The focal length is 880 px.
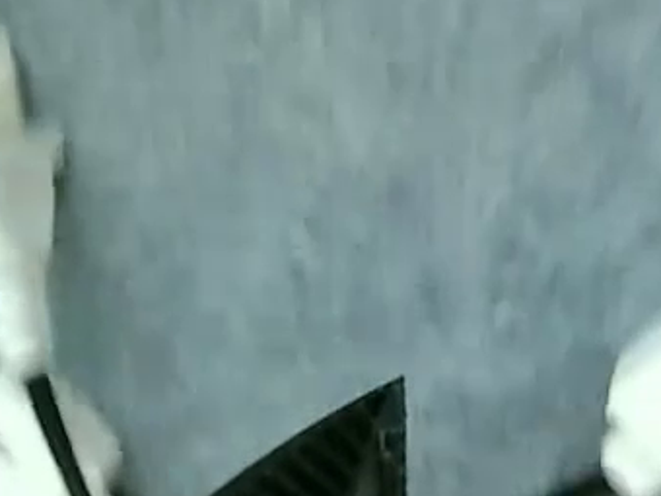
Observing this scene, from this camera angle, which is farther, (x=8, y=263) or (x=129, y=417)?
(x=129, y=417)

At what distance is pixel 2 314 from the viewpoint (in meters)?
0.149

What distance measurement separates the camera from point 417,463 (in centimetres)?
15.5

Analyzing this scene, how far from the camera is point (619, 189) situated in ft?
0.424

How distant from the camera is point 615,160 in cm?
12.8

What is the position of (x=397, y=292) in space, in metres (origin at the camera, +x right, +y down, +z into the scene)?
(0.011, 0.007, 0.145)

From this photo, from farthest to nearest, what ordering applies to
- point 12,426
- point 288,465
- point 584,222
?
point 12,426 > point 584,222 > point 288,465

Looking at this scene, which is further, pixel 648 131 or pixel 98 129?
pixel 98 129

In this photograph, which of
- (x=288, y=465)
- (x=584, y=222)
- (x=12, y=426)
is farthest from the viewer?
(x=12, y=426)

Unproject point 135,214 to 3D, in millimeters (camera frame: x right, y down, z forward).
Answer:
(-33, -5, 155)

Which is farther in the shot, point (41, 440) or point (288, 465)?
point (41, 440)

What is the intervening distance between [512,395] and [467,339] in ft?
0.041

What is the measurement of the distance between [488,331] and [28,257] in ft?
0.251

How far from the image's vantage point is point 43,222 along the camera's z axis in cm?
15.5

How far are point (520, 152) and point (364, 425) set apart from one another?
0.156 feet

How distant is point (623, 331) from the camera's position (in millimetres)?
136

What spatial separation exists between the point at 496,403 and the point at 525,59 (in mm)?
58

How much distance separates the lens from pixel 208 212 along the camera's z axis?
0.495ft

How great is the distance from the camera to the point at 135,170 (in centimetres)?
15.2

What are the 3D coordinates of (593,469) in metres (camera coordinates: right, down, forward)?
(0.045, 0.038, 0.145)

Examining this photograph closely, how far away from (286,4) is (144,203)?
42 millimetres

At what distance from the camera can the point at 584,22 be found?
12.3 cm
